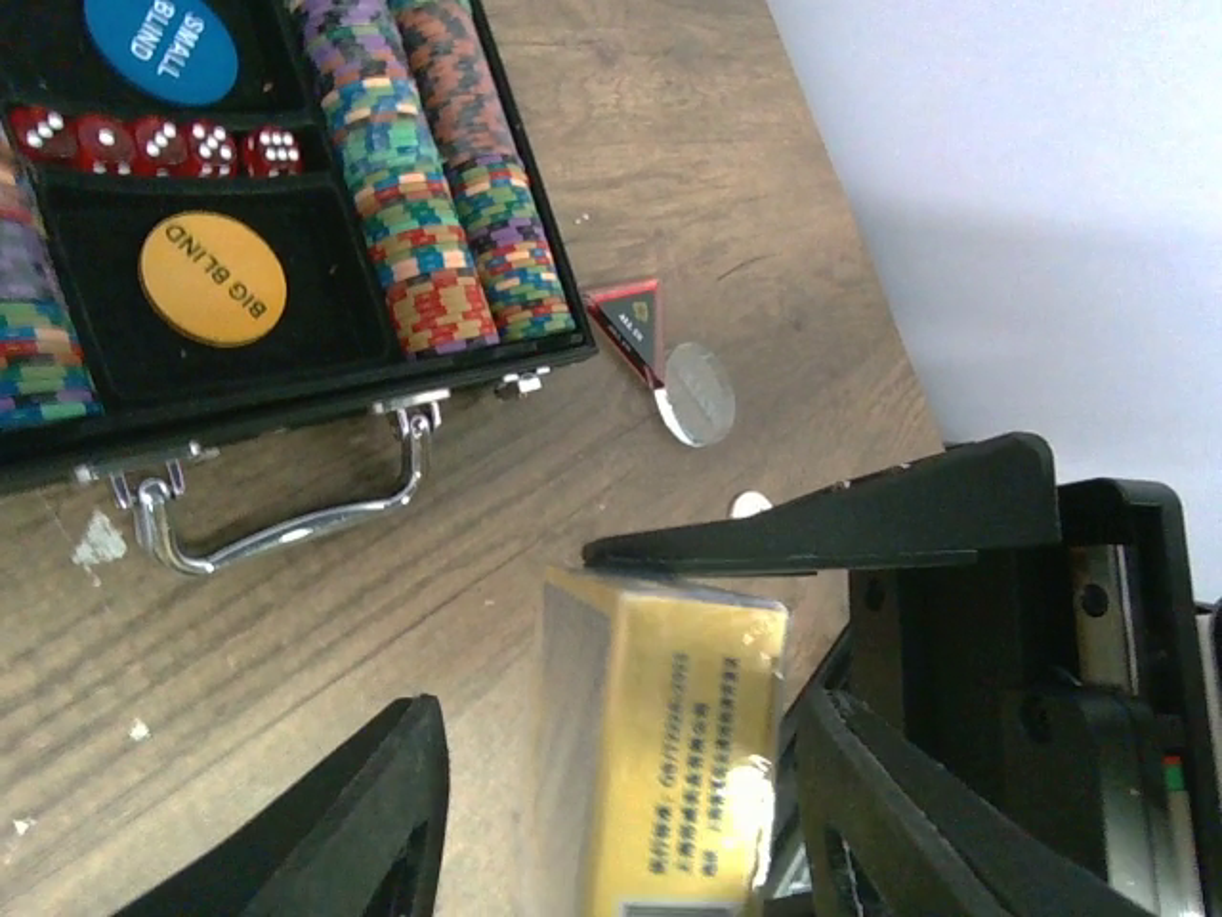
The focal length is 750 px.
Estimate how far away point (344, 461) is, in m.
0.290
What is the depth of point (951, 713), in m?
0.158
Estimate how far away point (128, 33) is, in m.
0.257
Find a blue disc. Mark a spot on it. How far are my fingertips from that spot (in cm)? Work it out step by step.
Where the fingertips would meet: at (623, 737), depth ≈ 9.5 cm
Blue disc: at (172, 46), depth ≈ 26.6 cm
Forward = object depth - fingertip depth = 26.6 - 9.5 = 17.1 cm
Right of the fingertips ≈ -16.1 cm
Down from the fingertips ≈ -18.5 cm
Straight-line distance = √(forward² + right² + down²) = √(17.1² + (-16.1)² + (-18.5)²) = 29.9 cm
